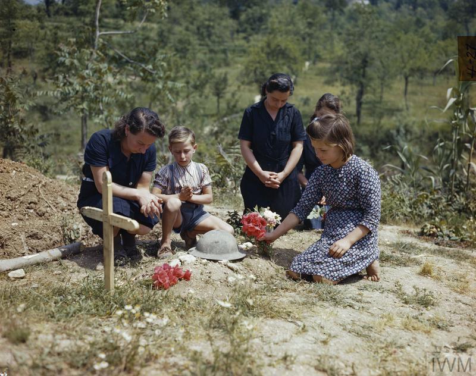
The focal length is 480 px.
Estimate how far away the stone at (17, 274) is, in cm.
380.7
